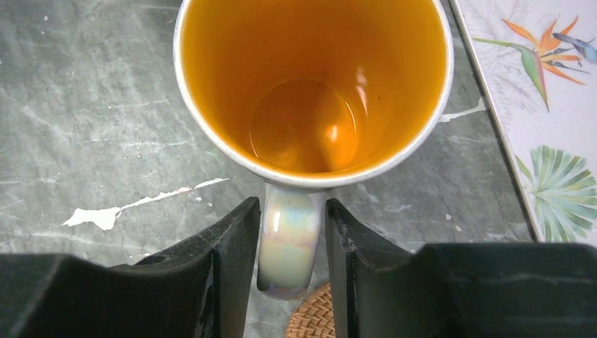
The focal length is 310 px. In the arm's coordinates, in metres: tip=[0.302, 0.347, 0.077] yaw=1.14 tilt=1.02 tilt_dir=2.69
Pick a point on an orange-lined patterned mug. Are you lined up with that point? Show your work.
Orange-lined patterned mug: at (314, 77)
Where the gripper would land if it went straight down: (292, 205)
Gap right in the picture ≈ 0.011 m
Gap up in the picture ≈ 0.076 m
Picture right, in the arm's axes = (cos(yaw), sin(yaw)) = (cos(1.14), sin(1.14)) = (0.418, 0.909)
Picture up, in the arm's axes = (-sin(yaw), cos(yaw)) = (-0.909, 0.418)
Move = gap right × picture right + gap up × picture up = 0.011 × (0.418, 0.909) + 0.076 × (-0.909, 0.418) = (-0.064, 0.042) m
Goal = tip + move = (0.302, 0.347) + (-0.064, 0.042) = (0.238, 0.389) m
Distance to move = √((-0.064)² + 0.042²) = 0.077 m
Lined up (within 0.02 m)? 0.077 ≥ 0.02, so no
